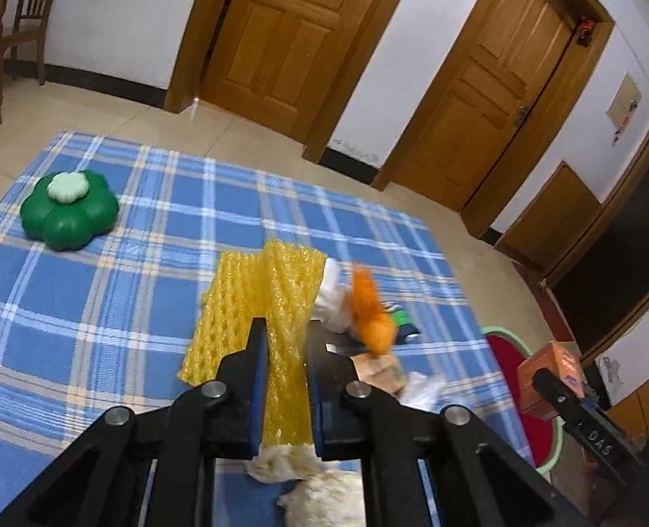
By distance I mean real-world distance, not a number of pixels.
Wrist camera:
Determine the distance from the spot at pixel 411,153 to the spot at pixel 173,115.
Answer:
1.52 m
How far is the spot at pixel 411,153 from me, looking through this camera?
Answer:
2.00 m
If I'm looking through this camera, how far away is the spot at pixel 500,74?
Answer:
1.59 m
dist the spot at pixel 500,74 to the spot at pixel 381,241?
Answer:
2.01 m
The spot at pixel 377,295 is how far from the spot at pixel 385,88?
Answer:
1.63 m
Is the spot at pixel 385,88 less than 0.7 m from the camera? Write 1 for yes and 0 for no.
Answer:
0
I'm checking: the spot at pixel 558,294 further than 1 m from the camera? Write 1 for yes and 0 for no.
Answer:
1
